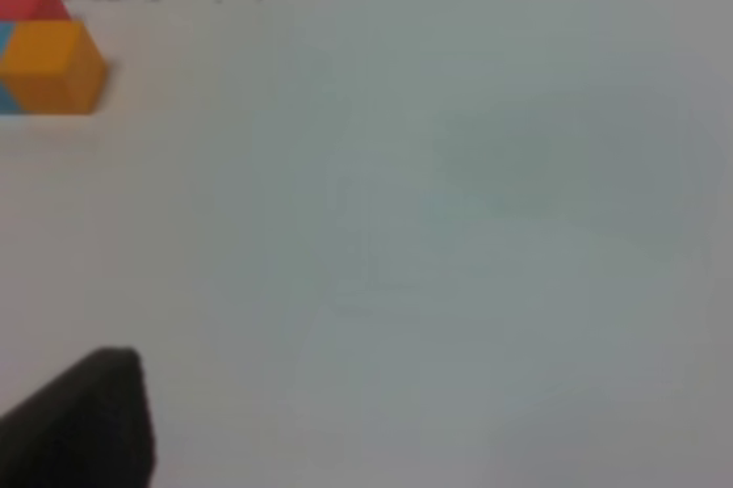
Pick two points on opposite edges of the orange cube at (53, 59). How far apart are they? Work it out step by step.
True span ≈ 5.4 cm
Opposite edges: (53, 20), (53, 113)
Span in the image = 113 − 20 = 93 px
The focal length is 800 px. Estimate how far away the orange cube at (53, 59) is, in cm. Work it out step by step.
Distance = focal length × true span ÷ span in the image = 800 × 5.4 ÷ 93 = 46.5 cm
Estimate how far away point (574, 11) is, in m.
0.523
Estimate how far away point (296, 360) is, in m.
0.375
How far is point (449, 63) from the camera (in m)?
0.495
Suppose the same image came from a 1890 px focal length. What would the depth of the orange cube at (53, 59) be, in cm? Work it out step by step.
Distance = focal length × true span ÷ span in the image = 1890 × 5.4 ÷ 93 = 109.7 cm
